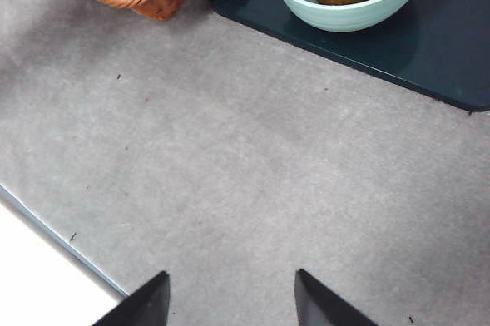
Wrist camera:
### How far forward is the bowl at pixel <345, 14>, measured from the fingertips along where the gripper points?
7.1 inches or so.

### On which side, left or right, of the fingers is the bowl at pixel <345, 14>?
Should be right.

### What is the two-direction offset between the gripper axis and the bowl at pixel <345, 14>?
Go 3.1 inches right and 3.6 inches up.

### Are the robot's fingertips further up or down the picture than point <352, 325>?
The robot's fingertips are further up in the picture.

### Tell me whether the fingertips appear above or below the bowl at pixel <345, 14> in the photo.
In the photo, the fingertips are below the bowl at pixel <345, 14>.

